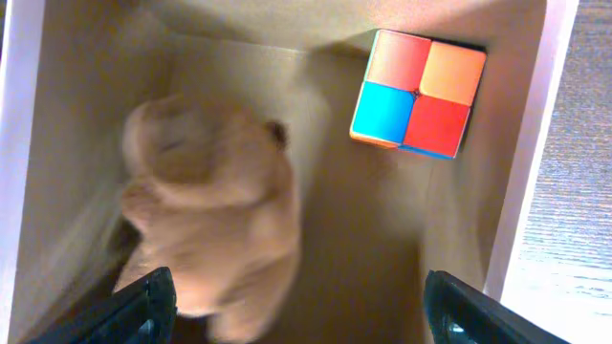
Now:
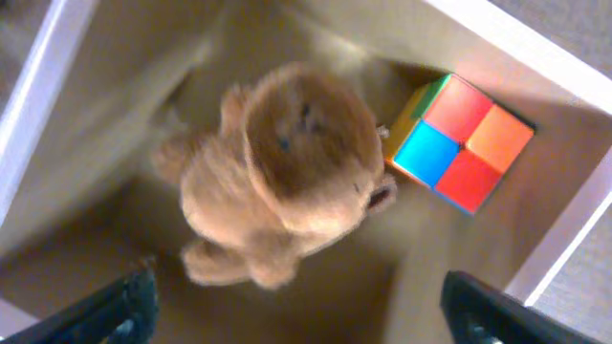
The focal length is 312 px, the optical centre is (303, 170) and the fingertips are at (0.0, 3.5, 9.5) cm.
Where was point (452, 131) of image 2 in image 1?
[400, 81]
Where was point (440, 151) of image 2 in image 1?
[395, 105]
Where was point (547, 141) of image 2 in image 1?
[498, 55]
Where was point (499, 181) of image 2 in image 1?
[469, 113]
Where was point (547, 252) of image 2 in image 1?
[522, 164]
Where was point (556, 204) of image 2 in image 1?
[518, 114]
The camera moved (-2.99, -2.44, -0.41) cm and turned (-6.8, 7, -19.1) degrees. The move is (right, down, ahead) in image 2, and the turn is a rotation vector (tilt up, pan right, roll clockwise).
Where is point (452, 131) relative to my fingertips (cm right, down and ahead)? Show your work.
In image 1: (400, 81)
Lens distortion: small
Without the rotation = (400, 81) rotated by (6.8, -7, 19.1) degrees = (392, 75)
Shift in x = 392 − 452 = -60 px
Pixels from centre = 392 − 303 = 89 px
Depth = (focal length × move right − pixels from centre × move ahead) / shift = (312 × (-2.99) − 89 × (-0.41)) / (-60) = (-932.88 − (-36.49)) / (-60) = -896.39 / (-60) = 14.9 cm
Right of the camera = (x − centre x) × depth / focal length = (452 − 303) × 14.9 / 312 = 7.1 cm
Down from the camera = (y − centre y) × depth / focal length = (131 − 170) × 14.9 / 312 = -1.9 cm
From the fingertips = (right, down, depth) − fingertips = (7.1, -1.9, 14.9) − (0.0, 3.5, 9.5) = (7.1, -5.4, 5.4) cm
Between the fingers? no
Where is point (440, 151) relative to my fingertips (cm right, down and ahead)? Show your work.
In image 1: (395, 105)
Lens distortion: small
Without the rotation = (395, 105) rotated by (6.8, -7, 19.1) degrees = (379, 96)
Shift in x = 379 − 440 = -61 px
Pixels from centre = 379 − 303 = 76 px
Depth = (focal length × move right − pixels from centre × move ahead) / shift = (312 × (-2.99) − 76 × (-0.41)) / (-61) = (-932.88 − (-31.16)) / (-61) = -901.72 / (-61) = 14.8 cm
Right of the camera = (x − centre x) × depth / focal length = (440 − 303) × 14.8 / 312 = 6.5 cm
Down from the camera = (y − centre y) × depth / focal length = (151 − 170) × 14.8 / 312 = -0.9 cm
From the fingertips = (right, down, depth) − fingertips = (6.5, -0.9, 14.8) − (0.0, 3.5, 9.5) = (6.5, -4.4, 5.3) cm
Between the fingers? no
